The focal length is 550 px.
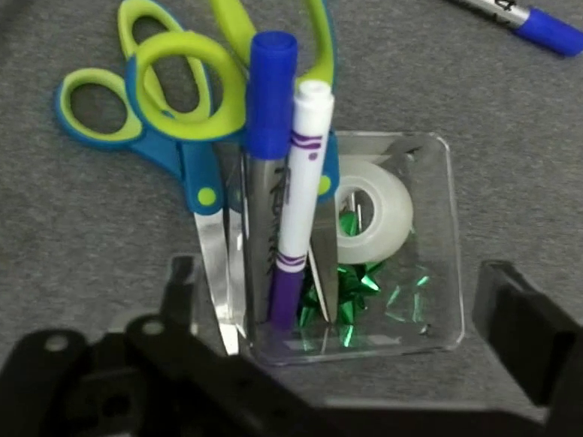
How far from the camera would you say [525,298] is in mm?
144

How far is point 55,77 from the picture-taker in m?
0.285

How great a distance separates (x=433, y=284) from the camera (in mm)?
309

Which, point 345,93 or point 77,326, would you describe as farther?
point 345,93

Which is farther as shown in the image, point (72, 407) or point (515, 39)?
point (515, 39)

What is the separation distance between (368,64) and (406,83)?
1.07 inches

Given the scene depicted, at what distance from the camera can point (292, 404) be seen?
3.44 inches

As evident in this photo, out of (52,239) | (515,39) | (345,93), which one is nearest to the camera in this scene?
(52,239)

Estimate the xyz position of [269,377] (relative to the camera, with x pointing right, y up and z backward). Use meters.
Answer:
(-0.004, -0.027, -0.094)

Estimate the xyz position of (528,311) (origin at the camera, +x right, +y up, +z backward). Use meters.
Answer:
(0.058, -0.023, -0.143)

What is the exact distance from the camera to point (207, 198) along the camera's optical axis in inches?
11.62

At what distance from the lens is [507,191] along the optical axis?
1.191ft

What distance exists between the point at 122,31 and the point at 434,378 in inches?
10.46

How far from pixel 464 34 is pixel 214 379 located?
0.331m

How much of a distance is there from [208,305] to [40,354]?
0.648 feet

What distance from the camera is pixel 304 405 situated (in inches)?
3.46

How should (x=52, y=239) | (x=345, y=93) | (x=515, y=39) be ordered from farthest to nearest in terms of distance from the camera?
(x=515, y=39)
(x=345, y=93)
(x=52, y=239)

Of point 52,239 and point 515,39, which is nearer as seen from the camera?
point 52,239

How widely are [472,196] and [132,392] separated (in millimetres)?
288

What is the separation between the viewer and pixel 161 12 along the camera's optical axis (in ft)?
0.973

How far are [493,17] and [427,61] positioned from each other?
5.3cm

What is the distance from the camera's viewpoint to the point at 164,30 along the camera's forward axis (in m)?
0.304

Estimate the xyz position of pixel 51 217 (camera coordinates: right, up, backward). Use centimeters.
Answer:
(-12.5, 0.1, -27.8)
